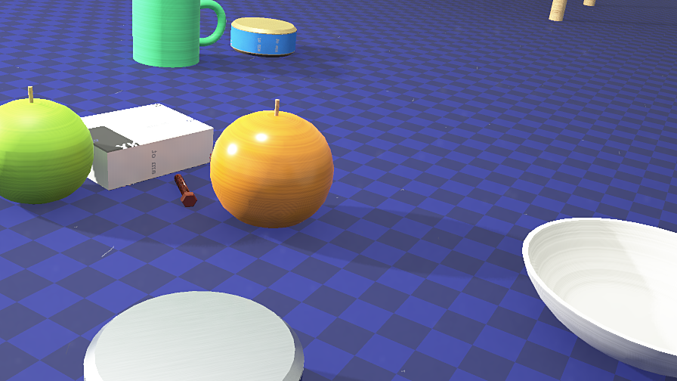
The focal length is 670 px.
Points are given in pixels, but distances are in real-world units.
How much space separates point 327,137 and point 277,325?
34.0 cm

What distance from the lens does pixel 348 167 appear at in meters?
0.546

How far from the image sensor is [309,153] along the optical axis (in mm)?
402

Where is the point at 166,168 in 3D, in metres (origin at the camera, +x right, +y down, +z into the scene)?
(-0.126, -0.016, 0.491)

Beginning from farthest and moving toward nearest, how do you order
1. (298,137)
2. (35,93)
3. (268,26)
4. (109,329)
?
1. (268,26)
2. (35,93)
3. (298,137)
4. (109,329)

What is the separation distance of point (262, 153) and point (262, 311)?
128 millimetres

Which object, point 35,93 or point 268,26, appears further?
point 268,26

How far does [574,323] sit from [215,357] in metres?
0.174

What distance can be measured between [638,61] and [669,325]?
0.842 meters

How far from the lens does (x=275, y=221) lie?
0.411 meters

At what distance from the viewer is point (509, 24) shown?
1.309m

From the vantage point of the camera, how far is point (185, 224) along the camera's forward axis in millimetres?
428

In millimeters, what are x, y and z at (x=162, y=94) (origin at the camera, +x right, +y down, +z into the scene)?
(-175, -96, 669)

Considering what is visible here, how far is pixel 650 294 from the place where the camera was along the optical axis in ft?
1.317

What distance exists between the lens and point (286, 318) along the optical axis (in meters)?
0.347

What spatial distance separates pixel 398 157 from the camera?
578 millimetres

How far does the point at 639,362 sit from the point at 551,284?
7.9cm

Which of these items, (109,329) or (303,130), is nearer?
(109,329)

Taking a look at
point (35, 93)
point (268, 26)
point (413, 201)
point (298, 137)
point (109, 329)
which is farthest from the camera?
point (268, 26)

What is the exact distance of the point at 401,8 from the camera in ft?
4.410

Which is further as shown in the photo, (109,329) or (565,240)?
(565,240)

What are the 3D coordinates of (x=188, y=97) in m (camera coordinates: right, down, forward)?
(-0.149, -0.092, 0.667)

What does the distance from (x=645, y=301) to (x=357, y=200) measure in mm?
200
